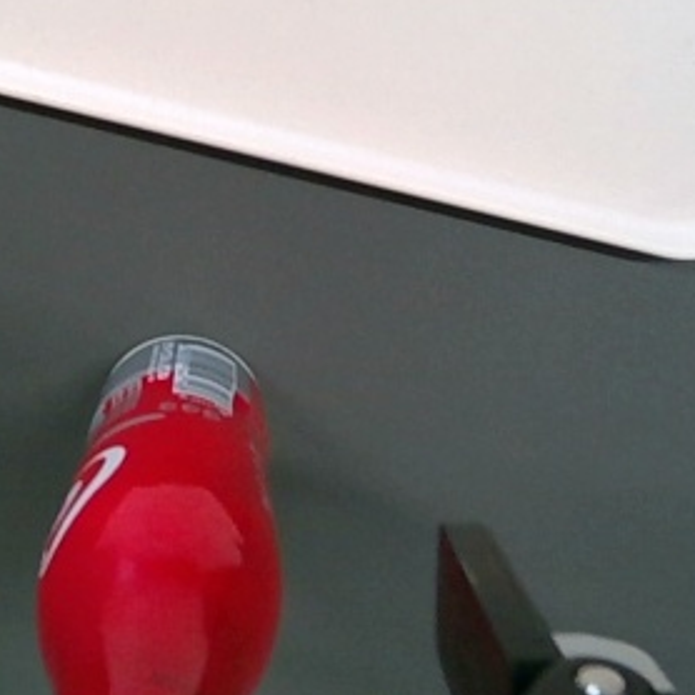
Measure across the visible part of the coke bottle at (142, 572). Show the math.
True size ≈ 5.1 cm
Opposite edges: (41, 572), (281, 572)
Size in the image = 281 - 41 = 240 px
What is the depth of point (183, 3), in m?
0.29
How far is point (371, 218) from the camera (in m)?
0.30
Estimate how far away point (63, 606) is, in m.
0.19
